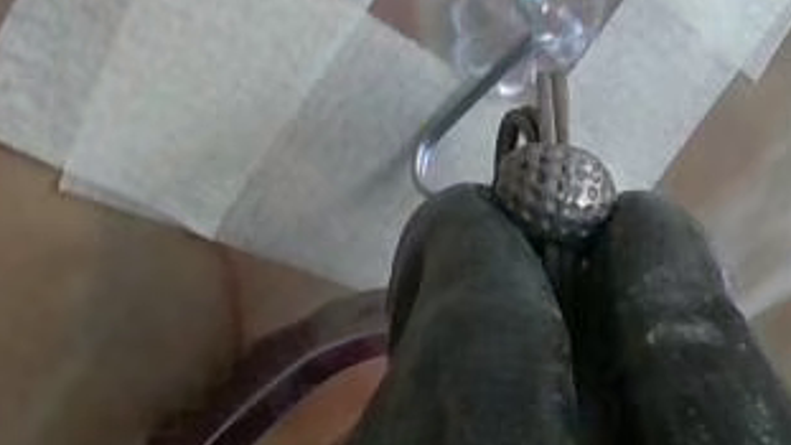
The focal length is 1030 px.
**Question:** What's the knurled silver ball's width (m)?
**Answer:** Approximately 0.014 meters.

**Question:** From where this photo was taken, how far away is the knurled silver ball (m)?
**Answer:** 0.113 meters or so.

